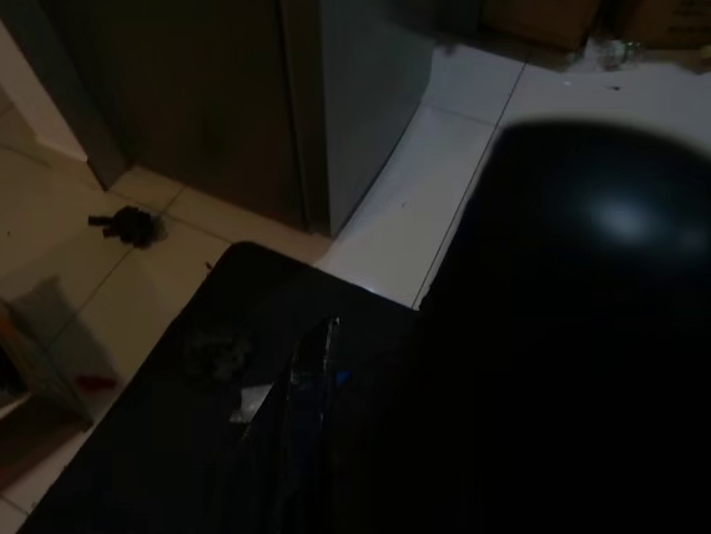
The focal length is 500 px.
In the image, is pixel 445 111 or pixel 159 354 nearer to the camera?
pixel 159 354

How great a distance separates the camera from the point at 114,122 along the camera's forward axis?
90.2 centimetres

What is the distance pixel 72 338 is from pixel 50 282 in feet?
0.416

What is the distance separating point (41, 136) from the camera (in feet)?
3.032

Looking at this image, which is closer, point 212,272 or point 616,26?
point 212,272

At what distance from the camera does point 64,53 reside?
791mm

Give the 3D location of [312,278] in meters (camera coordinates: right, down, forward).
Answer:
(-0.074, 0.021, 0.866)

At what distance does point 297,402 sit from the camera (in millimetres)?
79

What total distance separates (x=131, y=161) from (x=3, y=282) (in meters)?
0.319

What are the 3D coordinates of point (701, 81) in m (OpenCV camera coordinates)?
(0.790, -0.423, 1.152)

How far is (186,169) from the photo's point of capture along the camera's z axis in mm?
921

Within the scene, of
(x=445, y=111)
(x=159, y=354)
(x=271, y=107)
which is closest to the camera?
(x=271, y=107)

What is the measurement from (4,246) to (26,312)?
15.8cm

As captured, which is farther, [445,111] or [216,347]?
[445,111]

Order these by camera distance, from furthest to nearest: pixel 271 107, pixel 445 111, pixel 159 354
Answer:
1. pixel 445 111
2. pixel 159 354
3. pixel 271 107

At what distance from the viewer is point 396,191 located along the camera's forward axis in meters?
0.974

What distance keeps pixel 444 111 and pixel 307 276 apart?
0.500 meters

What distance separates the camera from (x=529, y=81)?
114.8 centimetres

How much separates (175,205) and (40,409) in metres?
0.446

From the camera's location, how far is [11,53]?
0.745m

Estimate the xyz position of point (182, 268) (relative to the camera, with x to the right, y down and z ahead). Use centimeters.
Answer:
(-30.2, 0.4, 88.0)

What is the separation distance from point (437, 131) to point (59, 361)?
0.819m

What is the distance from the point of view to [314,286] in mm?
858
